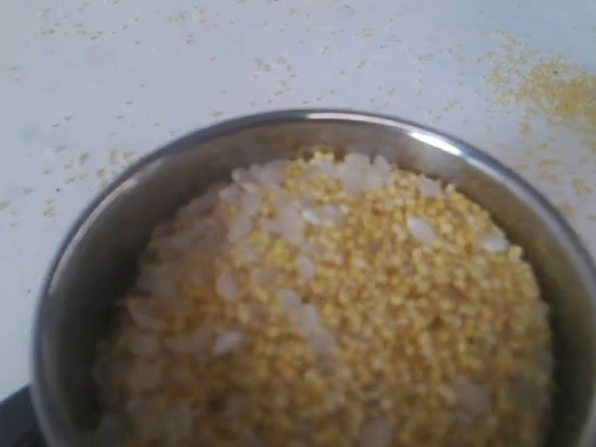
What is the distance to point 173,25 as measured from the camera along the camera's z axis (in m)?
0.24

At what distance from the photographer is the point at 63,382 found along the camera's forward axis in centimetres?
9.0

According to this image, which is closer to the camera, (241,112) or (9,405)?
(9,405)

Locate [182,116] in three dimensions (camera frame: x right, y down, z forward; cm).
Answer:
(-4.2, -3.9, 20.6)

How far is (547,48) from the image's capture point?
226 mm

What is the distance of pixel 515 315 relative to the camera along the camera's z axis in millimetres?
93

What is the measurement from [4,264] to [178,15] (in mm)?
134

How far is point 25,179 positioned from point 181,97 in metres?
0.06

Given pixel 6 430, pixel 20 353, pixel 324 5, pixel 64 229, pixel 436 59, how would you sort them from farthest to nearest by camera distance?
1. pixel 324 5
2. pixel 436 59
3. pixel 64 229
4. pixel 20 353
5. pixel 6 430

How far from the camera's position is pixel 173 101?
212mm

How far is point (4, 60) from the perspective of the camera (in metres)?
0.23

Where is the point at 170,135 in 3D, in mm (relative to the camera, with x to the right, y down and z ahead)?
(-45, -31, 200)

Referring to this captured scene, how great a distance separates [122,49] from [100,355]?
17.3 cm

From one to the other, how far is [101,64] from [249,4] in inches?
2.79

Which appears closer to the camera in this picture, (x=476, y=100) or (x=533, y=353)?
(x=533, y=353)

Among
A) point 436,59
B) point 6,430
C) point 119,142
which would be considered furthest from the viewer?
point 436,59

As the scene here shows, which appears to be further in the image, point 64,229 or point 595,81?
point 595,81

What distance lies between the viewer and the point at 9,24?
0.25 meters

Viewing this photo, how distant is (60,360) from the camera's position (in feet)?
0.29

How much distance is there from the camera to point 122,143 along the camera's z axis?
20.0cm

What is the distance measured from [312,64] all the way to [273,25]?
0.107 feet

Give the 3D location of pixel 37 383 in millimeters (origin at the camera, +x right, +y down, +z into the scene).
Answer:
(-37, 23, 83)

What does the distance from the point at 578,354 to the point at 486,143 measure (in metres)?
0.12
